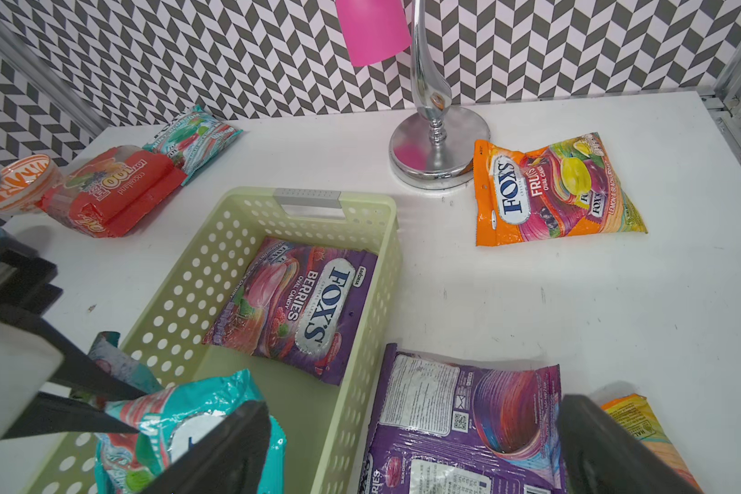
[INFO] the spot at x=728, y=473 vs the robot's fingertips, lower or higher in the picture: lower
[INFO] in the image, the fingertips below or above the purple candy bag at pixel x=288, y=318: below
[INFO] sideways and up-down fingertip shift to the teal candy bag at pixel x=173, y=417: left by 140 mm, down by 87 mm
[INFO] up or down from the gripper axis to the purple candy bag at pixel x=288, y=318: down
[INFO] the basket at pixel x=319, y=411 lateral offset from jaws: left by 76 mm
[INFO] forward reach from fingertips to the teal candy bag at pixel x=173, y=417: 55 mm
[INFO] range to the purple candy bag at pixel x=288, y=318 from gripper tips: 246 mm
